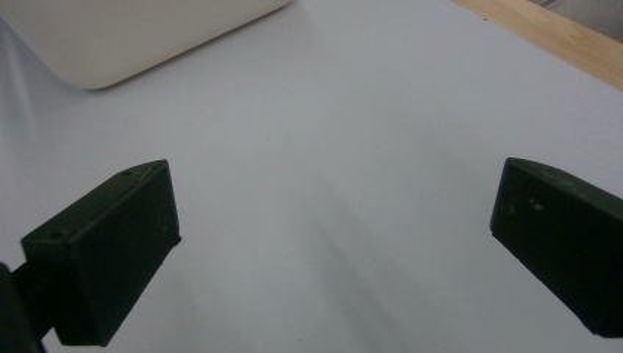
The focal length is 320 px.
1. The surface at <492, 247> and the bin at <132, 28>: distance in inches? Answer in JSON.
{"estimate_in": 11.8}
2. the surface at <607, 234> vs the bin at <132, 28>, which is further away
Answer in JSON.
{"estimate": "bin at <132, 28>"}
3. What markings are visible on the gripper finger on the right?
Small pale scuffs or specks
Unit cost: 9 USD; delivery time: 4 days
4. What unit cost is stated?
9 USD
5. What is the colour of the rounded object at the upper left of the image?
Off-white
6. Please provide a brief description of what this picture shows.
The picture shows the two dark jaws of a gripper above a pale, smooth surface, with part of a light-coloured, rounded object at the upper left and a wooden edge at the upper right.
